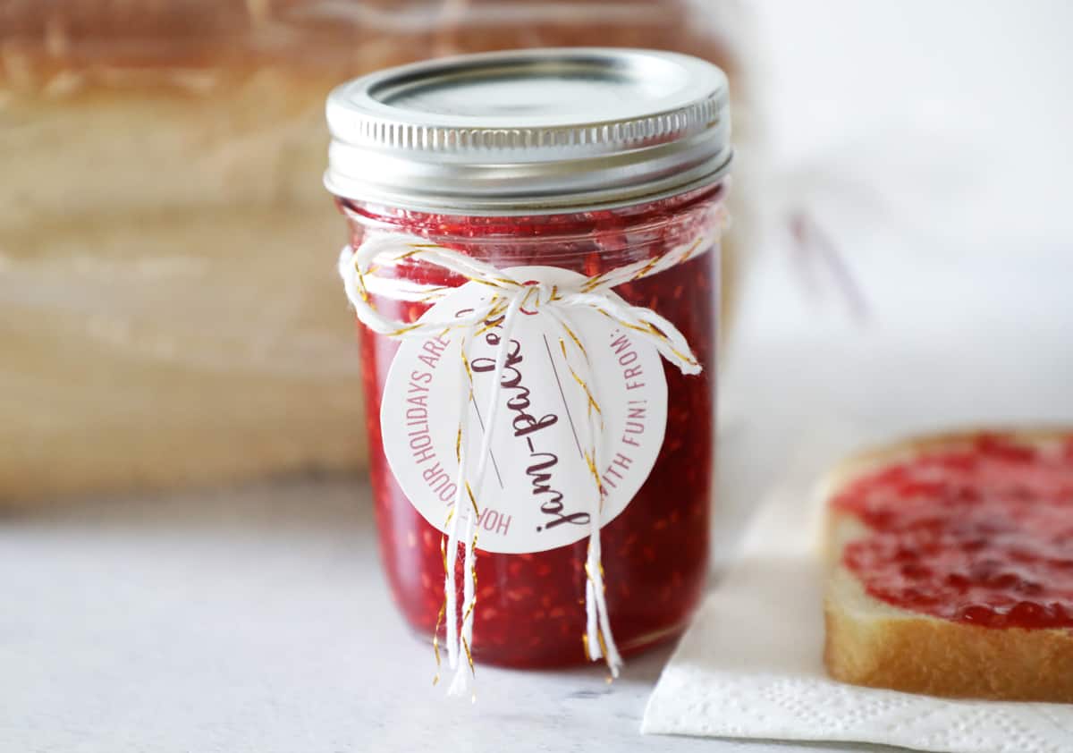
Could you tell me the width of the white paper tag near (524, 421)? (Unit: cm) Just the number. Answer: 5
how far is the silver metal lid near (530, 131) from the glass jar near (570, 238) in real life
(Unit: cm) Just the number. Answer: 2
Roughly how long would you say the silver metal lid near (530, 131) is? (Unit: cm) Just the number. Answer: 7
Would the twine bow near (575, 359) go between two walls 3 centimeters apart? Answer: No.
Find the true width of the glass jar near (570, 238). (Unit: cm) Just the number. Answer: 7
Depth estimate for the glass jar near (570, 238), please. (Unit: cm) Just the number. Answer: 33
